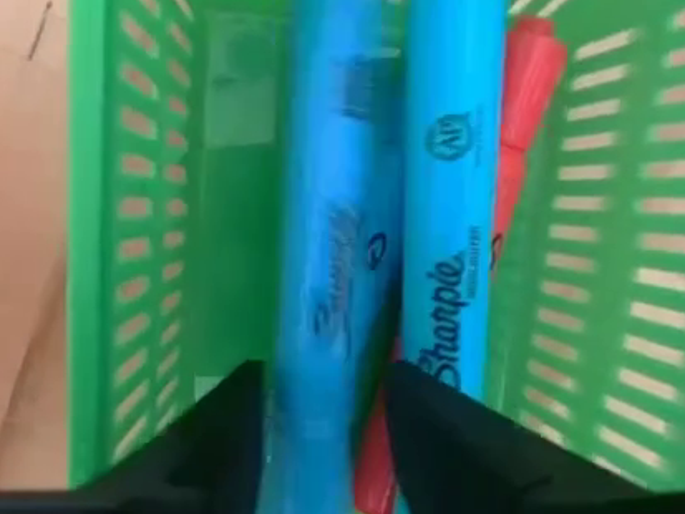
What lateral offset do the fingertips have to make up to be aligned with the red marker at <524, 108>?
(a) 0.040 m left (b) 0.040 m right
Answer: b
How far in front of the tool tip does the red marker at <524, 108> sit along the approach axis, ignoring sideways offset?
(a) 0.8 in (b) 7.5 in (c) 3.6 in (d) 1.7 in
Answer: a
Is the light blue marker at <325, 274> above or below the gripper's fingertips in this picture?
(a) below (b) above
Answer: b
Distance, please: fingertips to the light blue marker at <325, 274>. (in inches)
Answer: 1.0 in
